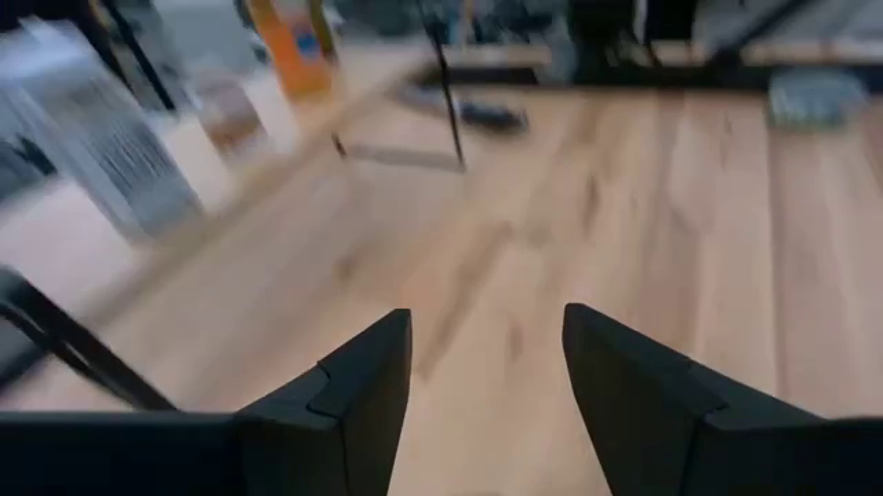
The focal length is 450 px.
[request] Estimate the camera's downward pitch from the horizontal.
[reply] 40 degrees
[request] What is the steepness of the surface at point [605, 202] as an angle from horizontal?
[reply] 0 degrees
